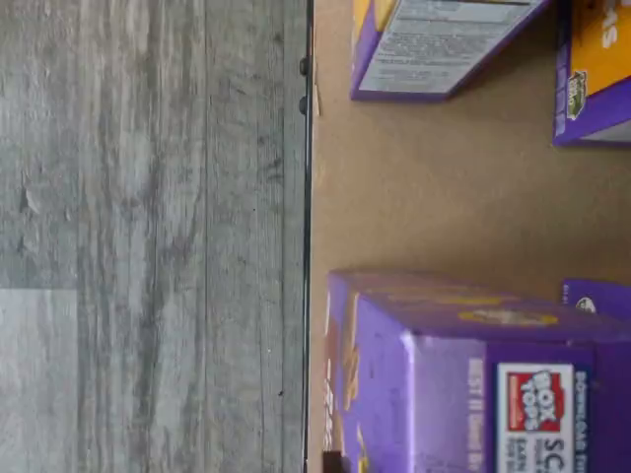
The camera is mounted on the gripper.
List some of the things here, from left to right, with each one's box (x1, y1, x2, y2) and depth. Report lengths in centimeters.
1. purple cardboard box: [323, 271, 631, 473]; 10.0 cm
2. purple cardboard box: [351, 0, 549, 101]; 21.8 cm
3. purple cardboard box: [554, 0, 631, 145]; 26.3 cm
4. purple cardboard box: [562, 279, 631, 320]; 25.5 cm

